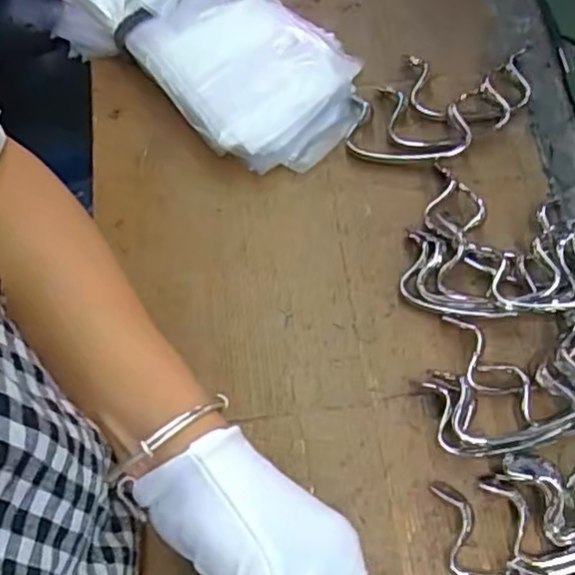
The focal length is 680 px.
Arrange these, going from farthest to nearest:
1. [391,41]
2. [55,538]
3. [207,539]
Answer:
1. [391,41]
2. [207,539]
3. [55,538]

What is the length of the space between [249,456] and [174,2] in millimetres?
355

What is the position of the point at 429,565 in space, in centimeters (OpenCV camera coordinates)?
(8.0, 15.6, 36.5)

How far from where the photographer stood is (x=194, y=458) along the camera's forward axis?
0.291m

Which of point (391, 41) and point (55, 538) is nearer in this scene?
point (55, 538)

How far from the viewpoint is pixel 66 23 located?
541 mm

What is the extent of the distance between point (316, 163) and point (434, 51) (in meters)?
0.127

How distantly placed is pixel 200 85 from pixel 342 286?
6.62 inches

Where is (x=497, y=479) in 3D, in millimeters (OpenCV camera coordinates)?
(121, 111, 376)

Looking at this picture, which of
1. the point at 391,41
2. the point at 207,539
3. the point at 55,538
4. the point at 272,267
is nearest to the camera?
the point at 55,538

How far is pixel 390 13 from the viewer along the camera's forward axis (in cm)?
53.0

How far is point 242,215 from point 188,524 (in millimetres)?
236

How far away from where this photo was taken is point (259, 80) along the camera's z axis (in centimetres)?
47.3

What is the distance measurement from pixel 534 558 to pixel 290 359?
0.183m

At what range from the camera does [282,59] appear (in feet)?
1.569

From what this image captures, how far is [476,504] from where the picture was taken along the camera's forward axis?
377 millimetres

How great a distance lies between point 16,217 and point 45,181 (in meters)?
0.027

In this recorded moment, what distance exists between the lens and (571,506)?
352mm

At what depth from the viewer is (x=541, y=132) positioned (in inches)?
19.08

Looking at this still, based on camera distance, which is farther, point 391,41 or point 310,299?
point 391,41

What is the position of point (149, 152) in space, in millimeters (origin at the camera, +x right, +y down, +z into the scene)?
(-98, -96, 501)

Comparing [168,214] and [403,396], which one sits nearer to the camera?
[403,396]

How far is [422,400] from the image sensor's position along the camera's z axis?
1.327 ft
